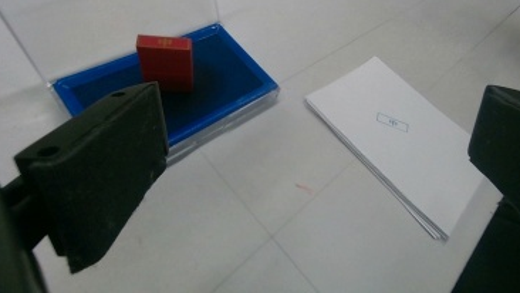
**Is the red block more than 3 inches wide, edge to edge? (yes/no)**
no

**Who's farther from the camera here, the blue tray or the red block?**
blue tray

